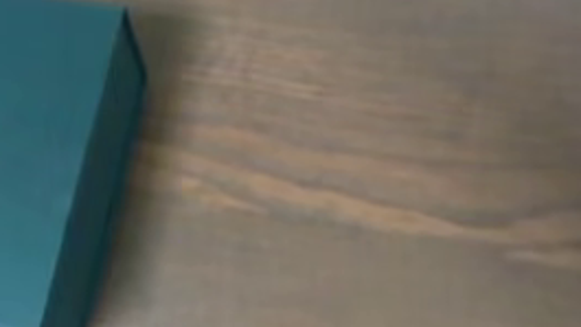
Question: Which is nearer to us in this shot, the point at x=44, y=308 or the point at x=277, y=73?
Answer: The point at x=44, y=308.

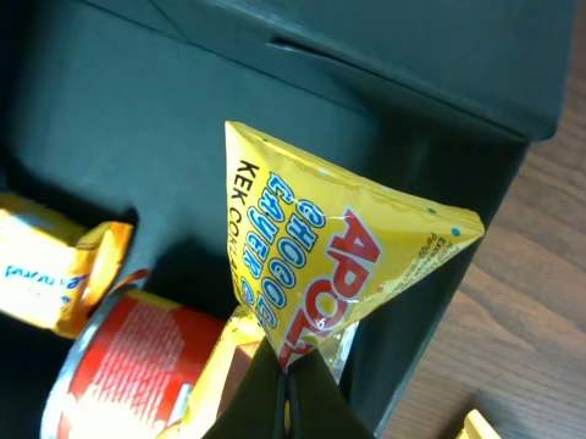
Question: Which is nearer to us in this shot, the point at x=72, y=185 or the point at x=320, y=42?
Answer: The point at x=320, y=42.

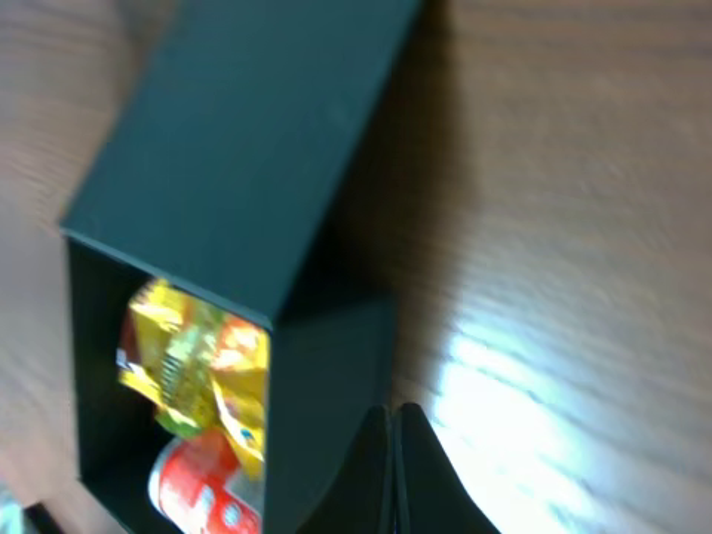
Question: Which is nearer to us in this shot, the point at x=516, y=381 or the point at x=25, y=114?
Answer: The point at x=516, y=381.

